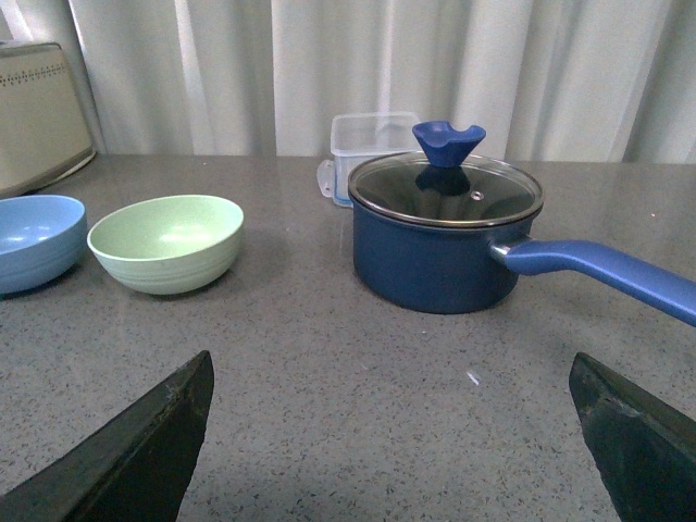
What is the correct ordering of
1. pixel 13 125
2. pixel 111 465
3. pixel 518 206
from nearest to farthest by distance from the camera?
pixel 111 465 < pixel 518 206 < pixel 13 125

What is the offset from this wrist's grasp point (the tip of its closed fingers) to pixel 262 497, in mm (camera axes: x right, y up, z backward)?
(-53, -99, -126)

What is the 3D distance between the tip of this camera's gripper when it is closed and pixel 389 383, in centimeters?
20.3

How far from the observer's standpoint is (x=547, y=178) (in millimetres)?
652

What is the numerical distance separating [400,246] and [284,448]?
0.167 m

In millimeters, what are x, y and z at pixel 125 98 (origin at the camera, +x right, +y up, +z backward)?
(-364, 275, -702)

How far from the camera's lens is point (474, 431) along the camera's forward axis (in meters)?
0.260

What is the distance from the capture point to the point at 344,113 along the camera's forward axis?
0.716 meters

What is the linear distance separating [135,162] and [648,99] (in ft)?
2.789

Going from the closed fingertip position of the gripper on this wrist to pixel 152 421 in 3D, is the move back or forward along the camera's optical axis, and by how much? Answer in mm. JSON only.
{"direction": "back", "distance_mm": 26}

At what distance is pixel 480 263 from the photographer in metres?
0.328

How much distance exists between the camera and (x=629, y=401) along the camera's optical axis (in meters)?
0.081

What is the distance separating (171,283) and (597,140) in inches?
27.35

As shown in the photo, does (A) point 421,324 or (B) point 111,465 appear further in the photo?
(A) point 421,324

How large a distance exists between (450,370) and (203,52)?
24.14 inches

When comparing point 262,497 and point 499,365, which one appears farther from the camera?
point 499,365

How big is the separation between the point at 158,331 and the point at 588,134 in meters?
0.704

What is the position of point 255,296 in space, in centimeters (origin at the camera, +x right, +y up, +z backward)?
(-8.3, -2.7, -38.4)

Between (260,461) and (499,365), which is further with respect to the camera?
(499,365)

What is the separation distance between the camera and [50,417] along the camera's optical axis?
0.891ft

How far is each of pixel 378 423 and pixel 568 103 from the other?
0.637m

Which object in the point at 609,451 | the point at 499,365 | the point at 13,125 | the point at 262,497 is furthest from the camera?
the point at 13,125

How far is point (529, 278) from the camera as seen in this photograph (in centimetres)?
40.4

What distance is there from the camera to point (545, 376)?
30.0cm

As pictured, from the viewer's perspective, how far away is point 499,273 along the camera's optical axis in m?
0.342

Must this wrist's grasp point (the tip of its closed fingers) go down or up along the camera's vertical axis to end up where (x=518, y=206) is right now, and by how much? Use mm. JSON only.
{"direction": "up", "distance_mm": 69}

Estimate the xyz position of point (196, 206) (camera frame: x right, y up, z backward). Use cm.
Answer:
(-15.5, 6.1, -43.9)
